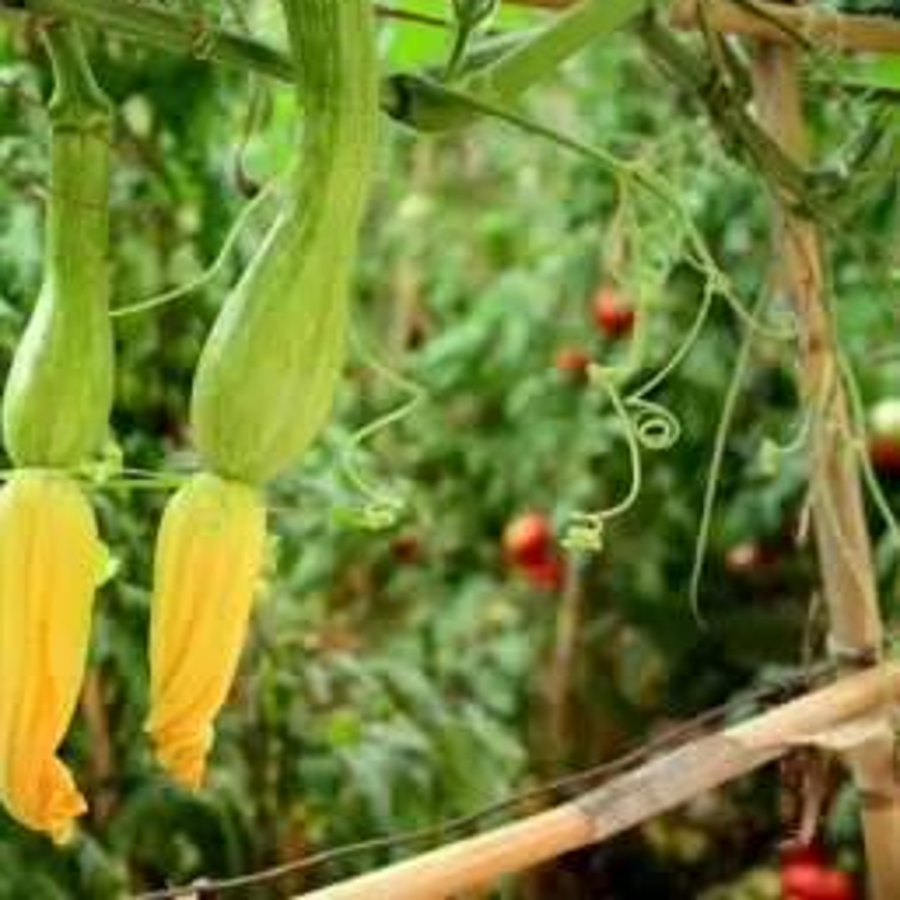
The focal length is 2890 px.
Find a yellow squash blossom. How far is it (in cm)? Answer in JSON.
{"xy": [33, 639], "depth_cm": 82.6}
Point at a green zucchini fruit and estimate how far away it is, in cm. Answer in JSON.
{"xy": [71, 281], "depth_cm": 86.9}
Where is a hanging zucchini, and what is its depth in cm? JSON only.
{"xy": [36, 495], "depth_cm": 83.5}
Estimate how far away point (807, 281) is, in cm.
126.7
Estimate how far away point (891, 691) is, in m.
1.223
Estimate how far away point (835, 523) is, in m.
1.258
